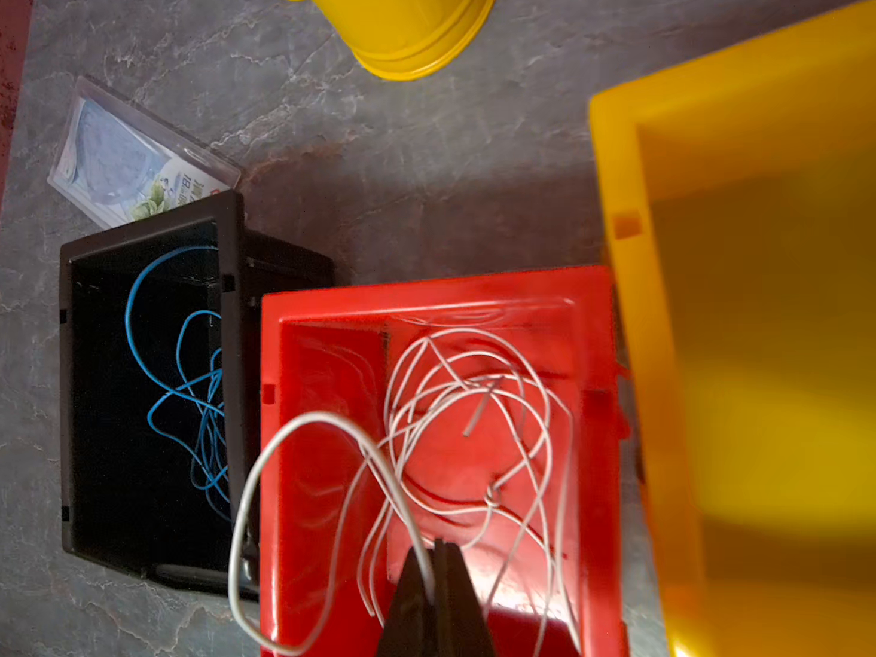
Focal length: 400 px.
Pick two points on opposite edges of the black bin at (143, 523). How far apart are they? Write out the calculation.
Actual size: about 18.2 cm
Opposite edges: (93, 561), (222, 193)
Size in pixels = sqrt((222 - 93)^2 + (561 - 193)^2) = 390 px
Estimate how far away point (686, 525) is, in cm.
9.8
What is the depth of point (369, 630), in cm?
19.0
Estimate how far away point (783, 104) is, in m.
0.105
